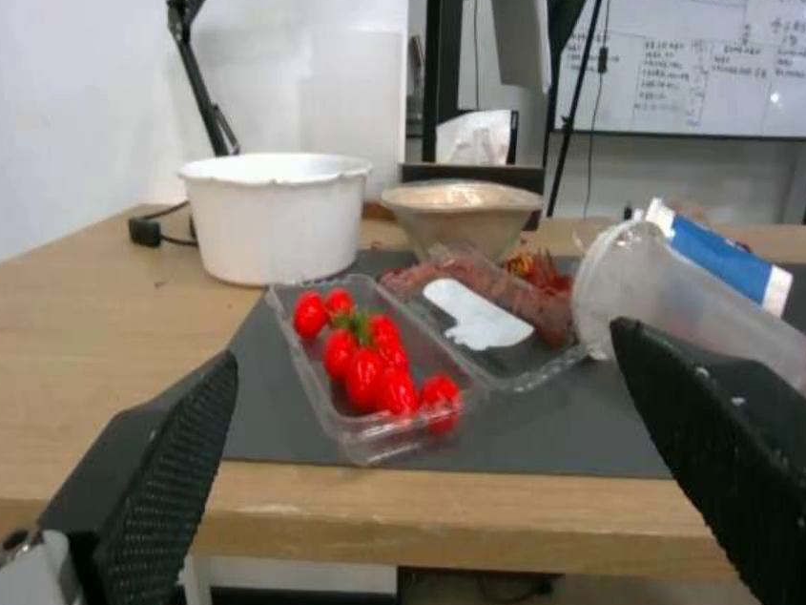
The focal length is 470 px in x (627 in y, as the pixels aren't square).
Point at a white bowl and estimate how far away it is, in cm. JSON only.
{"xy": [273, 215], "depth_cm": 45.6}
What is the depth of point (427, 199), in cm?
58.9
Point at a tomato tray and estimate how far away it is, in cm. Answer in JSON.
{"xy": [364, 374], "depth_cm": 28.7}
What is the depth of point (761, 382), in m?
0.086
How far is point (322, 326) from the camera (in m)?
0.373
